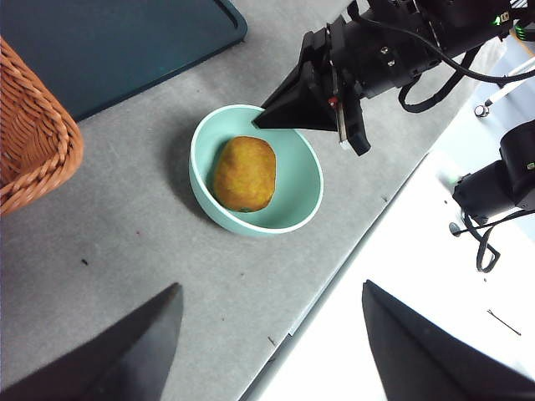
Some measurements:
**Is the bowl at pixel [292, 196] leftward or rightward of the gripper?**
Right.

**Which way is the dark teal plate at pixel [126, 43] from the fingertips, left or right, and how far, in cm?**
Left by 14.1 cm.

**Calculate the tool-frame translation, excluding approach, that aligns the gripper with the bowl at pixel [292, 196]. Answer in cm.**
Right by 1.6 cm, down by 4.7 cm.

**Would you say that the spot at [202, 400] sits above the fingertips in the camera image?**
No.

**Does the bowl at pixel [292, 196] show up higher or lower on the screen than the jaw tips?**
Higher.

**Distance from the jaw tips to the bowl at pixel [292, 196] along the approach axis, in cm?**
22.3 cm.

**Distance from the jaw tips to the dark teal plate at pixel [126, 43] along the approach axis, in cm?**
28.8 cm.

